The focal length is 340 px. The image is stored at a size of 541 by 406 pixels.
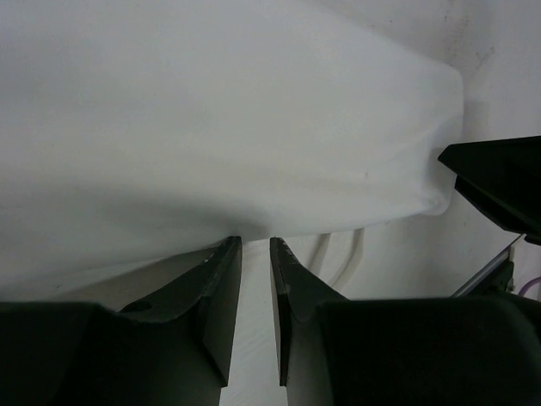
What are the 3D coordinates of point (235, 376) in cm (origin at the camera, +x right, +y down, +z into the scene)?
(-1.8, 8.7, 16.7)

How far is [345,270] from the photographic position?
0.215 m

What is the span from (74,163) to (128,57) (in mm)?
38

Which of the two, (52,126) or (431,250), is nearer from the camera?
(52,126)

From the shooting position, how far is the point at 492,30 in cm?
30.6

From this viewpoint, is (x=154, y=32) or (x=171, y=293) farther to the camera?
(x=154, y=32)

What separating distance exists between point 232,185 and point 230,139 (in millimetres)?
19

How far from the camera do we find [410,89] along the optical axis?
0.208 meters

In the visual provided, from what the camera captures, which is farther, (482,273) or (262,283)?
(482,273)

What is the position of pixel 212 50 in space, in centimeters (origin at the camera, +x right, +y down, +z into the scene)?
(-2.2, -5.8, 12.7)

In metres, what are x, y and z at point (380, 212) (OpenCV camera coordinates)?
(0.070, 0.006, 0.213)

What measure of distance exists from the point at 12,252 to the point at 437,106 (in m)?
0.243

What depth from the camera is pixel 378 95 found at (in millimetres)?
192

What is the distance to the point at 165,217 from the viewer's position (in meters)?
0.128

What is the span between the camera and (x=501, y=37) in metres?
0.323

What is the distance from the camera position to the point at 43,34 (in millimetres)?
93

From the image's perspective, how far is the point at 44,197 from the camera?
0.332ft

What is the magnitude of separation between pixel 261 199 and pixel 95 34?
8.8 cm

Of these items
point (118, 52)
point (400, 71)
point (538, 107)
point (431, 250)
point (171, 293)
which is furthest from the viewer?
point (538, 107)

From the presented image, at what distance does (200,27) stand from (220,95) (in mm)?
25

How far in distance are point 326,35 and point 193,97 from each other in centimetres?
8.0

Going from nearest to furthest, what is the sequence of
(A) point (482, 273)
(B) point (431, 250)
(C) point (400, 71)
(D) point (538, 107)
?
(C) point (400, 71)
(B) point (431, 250)
(A) point (482, 273)
(D) point (538, 107)

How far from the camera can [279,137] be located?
0.156m
